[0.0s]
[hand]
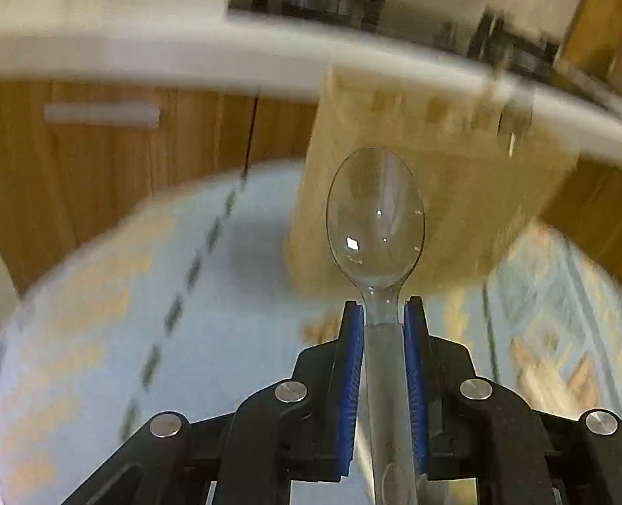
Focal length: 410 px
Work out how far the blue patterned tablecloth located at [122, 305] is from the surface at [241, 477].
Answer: 22.6 centimetres
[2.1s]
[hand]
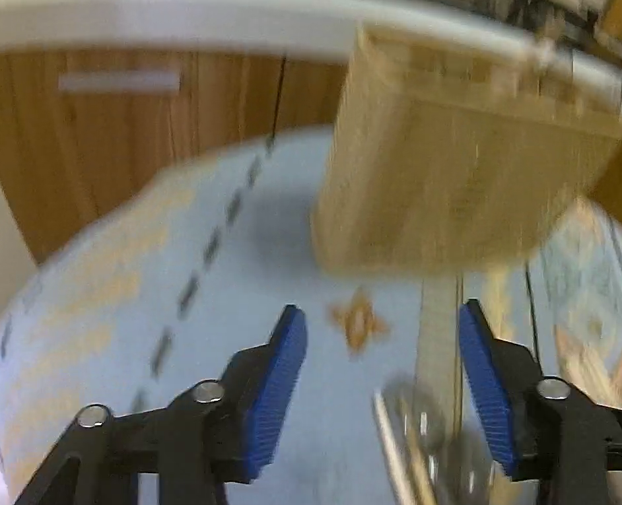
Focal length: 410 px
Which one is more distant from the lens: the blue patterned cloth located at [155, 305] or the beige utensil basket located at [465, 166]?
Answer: the blue patterned cloth
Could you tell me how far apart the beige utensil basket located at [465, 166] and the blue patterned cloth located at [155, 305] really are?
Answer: 19.6 centimetres
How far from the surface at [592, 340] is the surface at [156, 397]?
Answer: 31.3 centimetres
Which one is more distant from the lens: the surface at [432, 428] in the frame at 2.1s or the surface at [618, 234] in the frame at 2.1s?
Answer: the surface at [618, 234] in the frame at 2.1s
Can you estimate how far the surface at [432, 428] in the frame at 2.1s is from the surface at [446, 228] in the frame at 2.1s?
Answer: 12.2 centimetres
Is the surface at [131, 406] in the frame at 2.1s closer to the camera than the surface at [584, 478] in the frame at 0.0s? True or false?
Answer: false
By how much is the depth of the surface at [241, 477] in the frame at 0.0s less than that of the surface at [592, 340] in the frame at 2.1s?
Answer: 20.1 centimetres
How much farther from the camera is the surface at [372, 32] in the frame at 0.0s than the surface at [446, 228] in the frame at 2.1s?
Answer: 23.8 centimetres
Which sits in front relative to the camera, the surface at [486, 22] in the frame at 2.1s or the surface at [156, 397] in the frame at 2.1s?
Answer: the surface at [156, 397] in the frame at 2.1s
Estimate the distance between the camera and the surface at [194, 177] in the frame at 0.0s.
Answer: 46.8 centimetres
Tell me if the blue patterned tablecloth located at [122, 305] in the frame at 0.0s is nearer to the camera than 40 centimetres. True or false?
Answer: true
